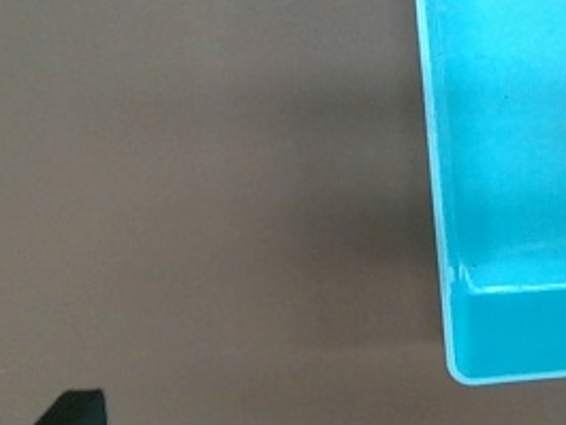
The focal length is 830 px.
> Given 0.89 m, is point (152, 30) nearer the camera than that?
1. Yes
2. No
1
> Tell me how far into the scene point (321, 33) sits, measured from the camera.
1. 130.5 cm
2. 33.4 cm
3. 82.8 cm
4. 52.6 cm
4
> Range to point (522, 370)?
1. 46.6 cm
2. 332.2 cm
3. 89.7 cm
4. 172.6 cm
1
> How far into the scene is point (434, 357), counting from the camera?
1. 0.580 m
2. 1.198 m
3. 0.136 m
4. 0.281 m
1
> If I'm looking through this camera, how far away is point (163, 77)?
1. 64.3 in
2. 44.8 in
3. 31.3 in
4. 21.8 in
4
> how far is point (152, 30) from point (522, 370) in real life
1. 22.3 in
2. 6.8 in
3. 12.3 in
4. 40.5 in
3
